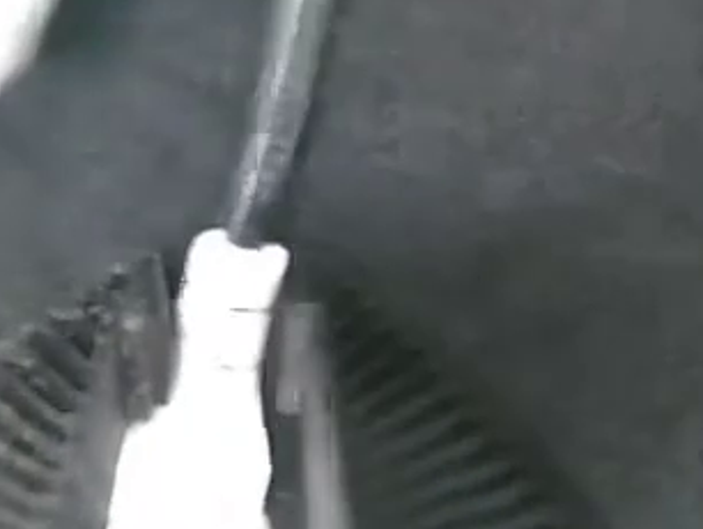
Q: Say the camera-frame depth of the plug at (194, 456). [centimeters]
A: 12.2
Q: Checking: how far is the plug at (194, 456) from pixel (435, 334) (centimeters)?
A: 3.1
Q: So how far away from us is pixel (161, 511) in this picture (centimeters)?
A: 12.4
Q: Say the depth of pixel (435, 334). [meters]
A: 0.122
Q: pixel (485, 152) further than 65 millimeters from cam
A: yes
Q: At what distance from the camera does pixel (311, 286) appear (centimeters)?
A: 11.7
